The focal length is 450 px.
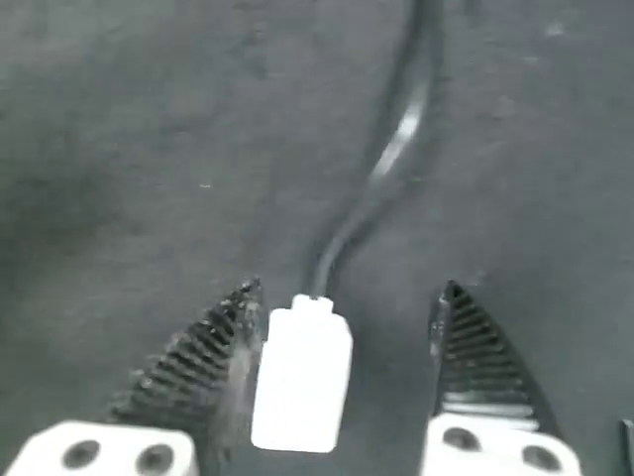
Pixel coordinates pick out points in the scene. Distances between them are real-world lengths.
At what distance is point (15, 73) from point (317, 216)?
112 millimetres

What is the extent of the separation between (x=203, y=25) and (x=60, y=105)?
55 millimetres

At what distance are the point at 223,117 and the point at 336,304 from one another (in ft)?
0.266

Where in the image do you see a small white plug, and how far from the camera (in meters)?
(302, 373), 0.155 meters

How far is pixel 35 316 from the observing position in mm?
165

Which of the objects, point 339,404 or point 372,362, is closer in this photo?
point 339,404

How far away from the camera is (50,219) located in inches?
6.25

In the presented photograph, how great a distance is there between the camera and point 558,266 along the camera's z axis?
18.2 cm

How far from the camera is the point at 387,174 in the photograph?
167 mm

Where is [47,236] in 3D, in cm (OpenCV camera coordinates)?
(-9.3, 0.2, 16.0)

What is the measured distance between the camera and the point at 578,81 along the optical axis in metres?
0.168

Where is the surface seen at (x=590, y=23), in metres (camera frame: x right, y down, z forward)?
(0.102, -0.076, 0.164)

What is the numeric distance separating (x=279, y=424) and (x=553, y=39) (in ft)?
0.553

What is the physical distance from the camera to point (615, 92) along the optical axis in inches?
6.69

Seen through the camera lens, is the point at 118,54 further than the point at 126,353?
No

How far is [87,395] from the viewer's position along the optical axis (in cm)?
17.3

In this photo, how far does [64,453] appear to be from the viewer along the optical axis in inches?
2.83

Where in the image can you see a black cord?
[381,169]

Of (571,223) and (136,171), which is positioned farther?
(571,223)
